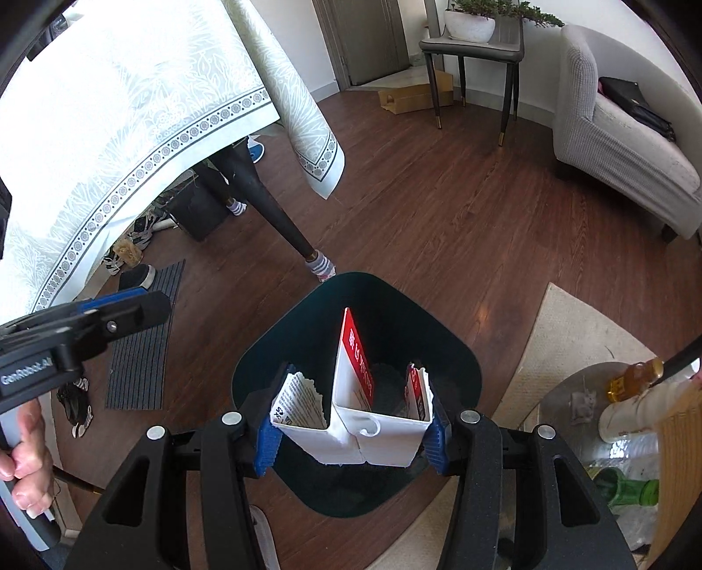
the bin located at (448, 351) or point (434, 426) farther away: the bin located at (448, 351)
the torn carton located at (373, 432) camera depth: 8.4 cm
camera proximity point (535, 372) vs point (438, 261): point (535, 372)
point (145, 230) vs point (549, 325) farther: point (145, 230)
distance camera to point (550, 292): 51.9 cm
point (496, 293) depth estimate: 55.9 cm
